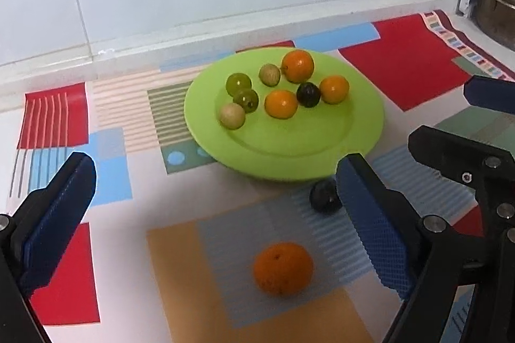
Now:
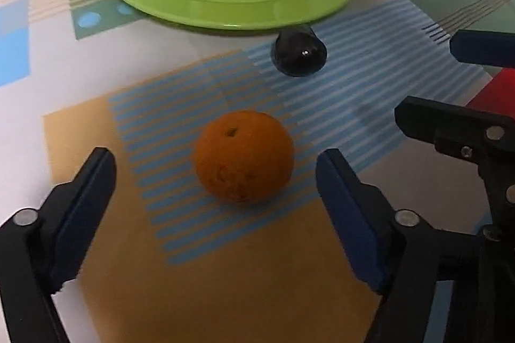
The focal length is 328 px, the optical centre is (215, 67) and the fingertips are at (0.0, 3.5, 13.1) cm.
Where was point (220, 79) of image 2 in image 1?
[273, 216]
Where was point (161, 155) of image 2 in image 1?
[232, 264]
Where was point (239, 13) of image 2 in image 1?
[288, 165]
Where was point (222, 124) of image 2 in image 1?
[271, 251]
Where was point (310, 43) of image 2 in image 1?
[335, 193]
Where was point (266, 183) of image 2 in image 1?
[295, 285]
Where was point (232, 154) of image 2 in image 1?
[276, 269]
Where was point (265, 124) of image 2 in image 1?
[299, 253]
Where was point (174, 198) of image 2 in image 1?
[238, 291]
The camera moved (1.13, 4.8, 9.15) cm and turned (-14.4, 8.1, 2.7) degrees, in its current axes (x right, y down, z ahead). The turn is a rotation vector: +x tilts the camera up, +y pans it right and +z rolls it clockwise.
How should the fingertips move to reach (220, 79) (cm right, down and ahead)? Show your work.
Same point in image 1: (273, 216)
Lens distortion: too large to triangulate
Depth by eye ≈ 18.9 cm
Right of the camera = (x − centre x) × depth ÷ focal length = (220 − 215) × 18.9 ÷ 328 = 0.3 cm
Down from the camera = (y − centre y) × depth ÷ focal length = (79 − 67) × 18.9 ÷ 328 = 0.7 cm
Offset = (right, down, depth) − fingertips = (0.3, 0.7, 18.9) − (0.0, 3.5, 13.1) = (0.3, -2.8, 5.8) cm
Between the fingers? no
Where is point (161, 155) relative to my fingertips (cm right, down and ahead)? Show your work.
Same point in image 1: (232, 264)
Lens distortion: too large to triangulate
Depth by eye ≈ 15.6 cm
Right of the camera ≈ -2.7 cm
Down from the camera ≈ 4.3 cm
Offset = (right, down, depth) − fingertips = (-2.7, 4.3, 15.6) − (0.0, 3.5, 13.1) = (-2.7, 0.8, 2.5) cm
Between the fingers? no
